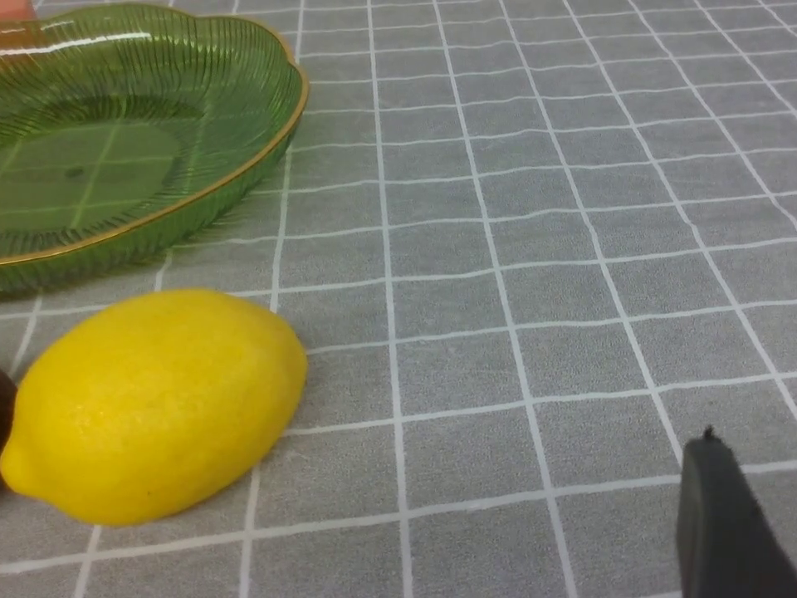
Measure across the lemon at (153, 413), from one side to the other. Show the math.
Actual size ≈ 6.5 cm
Edges: (97, 314), (202, 499)
Size in pixels = sqrt((202 - 97)^2 + (499 - 314)^2) = 213 px
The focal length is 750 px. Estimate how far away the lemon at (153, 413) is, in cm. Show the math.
Depth = focal length * actual size / size in pixels = 750 * 6.5 / 213 = 22.9 cm
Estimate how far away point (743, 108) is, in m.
0.444
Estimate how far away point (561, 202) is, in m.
0.372
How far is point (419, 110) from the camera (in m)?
0.440
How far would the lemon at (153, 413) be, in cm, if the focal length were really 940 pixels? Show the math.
Depth = focal length * actual size / size in pixels = 940 * 6.5 / 213 = 28.7 cm
